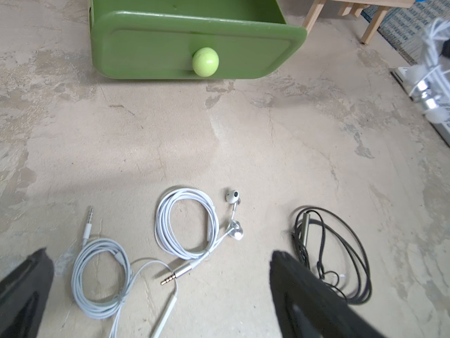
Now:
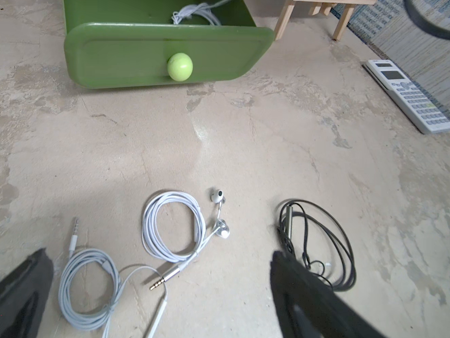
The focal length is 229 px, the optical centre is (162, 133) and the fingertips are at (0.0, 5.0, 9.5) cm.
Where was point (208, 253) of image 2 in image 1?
[220, 254]
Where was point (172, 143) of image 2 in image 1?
[188, 140]
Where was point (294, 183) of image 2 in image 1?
[311, 190]
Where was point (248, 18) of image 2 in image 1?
[278, 15]
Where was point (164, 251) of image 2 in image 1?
[176, 247]
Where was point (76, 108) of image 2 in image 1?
[95, 97]
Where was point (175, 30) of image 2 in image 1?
[204, 23]
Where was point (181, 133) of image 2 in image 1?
[198, 130]
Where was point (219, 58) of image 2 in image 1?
[246, 55]
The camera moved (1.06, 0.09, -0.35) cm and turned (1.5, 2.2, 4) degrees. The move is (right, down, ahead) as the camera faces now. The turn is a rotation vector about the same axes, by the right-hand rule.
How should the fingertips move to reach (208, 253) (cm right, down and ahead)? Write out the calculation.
In image 1: (220, 254)
Lens distortion: small
Corrected for the turn = (220, 254) rotated by (-1.5, -2.2, -4) degrees = (220, 256)
Shift in x = 220 - 208 = 12 px
Pixels from centre = 220 - 162 = 58 px
Depth = (focal length * move right - pixels from centre * move ahead) / shift = (229 * 1.06 - 58 * (-0.35)) / 12 = (242.74 - (-20.3)) / 12 = 263.04 / 12 = 21.9 cm
Right of the camera: about 4.4 cm
Down from the camera: about 10.8 cm
From the fingertips = (right, down, depth) - fingertips = (4.4, 10.8, 21.9) - (0.0, 5.0, 9.5) = (4.4, 5.8, 12.4) cm
Between the fingers? no
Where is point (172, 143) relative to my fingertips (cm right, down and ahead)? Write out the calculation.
In image 1: (188, 140)
Lens distortion: small
Corrected for the turn = (188, 140) rotated by (-1.5, -2.2, -4) degrees = (180, 144)
Shift in x = 180 - 172 = 8 px, too small to triangulate
Depth by eye: about 28.4 cm
Right of the camera = (x - centre x) * depth / focal length = (172 - 162) * 28.4 / 229 = 1.2 cm
Down from the camera = (y - centre y) * depth / focal length = (143 - 133) * 28.4 / 229 = 1.2 cm
From the fingertips = (right, down, depth) - fingertips = (1.2, 1.2, 28.4) - (0.0, 5.0, 9.5) = (1.2, -3.8, 18.9) cm
Between the fingers? no
